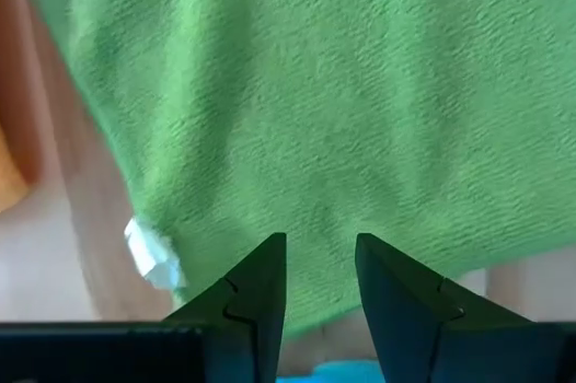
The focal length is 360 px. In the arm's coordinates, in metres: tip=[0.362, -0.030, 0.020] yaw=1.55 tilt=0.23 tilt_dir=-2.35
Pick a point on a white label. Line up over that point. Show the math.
White label: pixel (152, 255)
Spot straight below the gripper: (333, 228)
Error right in the picture ≈ -0.071 m
Error up in the picture ≈ -0.012 m
Picture right, in the arm's axes = (cos(yaw), sin(yaw)) = (cos(1.55), sin(1.55)) = (0.021, 1.000)
Picture up, in the arm's axes = (-sin(yaw), cos(yaw)) = (-1.000, 0.021)
Move = error right × picture right + error up × picture up = -0.071 × (0.021, 1.000) + (-0.012) × (-1.000, 0.021) = (0.011, -0.071) m
New position = tip + move = (0.362, -0.030) + (0.011, -0.071) = (0.373, -0.101) m
Length of the move = √(0.011² + (-0.071)²) = 0.072 m
Already lined up (within 0.02 m)? 0.072 ≥ 0.02, so no
